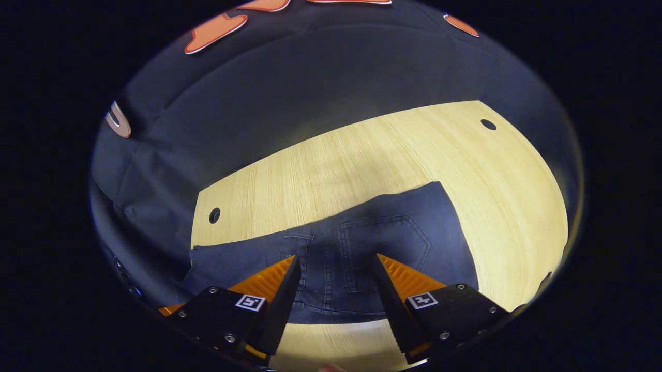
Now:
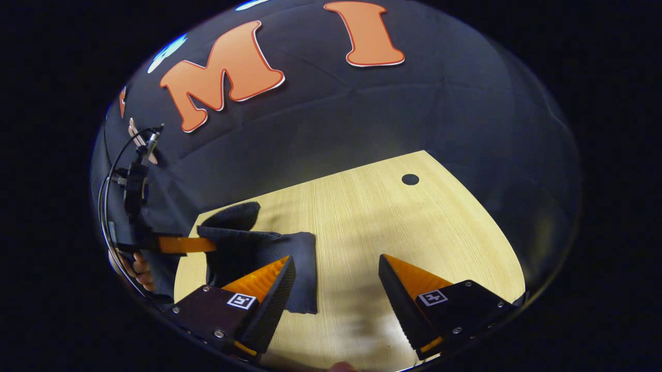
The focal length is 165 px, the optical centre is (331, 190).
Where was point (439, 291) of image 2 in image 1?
on the gripper
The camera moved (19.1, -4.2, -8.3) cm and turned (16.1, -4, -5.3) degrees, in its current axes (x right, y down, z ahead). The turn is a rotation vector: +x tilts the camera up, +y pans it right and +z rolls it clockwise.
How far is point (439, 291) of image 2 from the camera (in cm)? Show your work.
Match in image 1: it moves with the camera, so can't triangulate
Estimated depth ≈ 6.4 cm
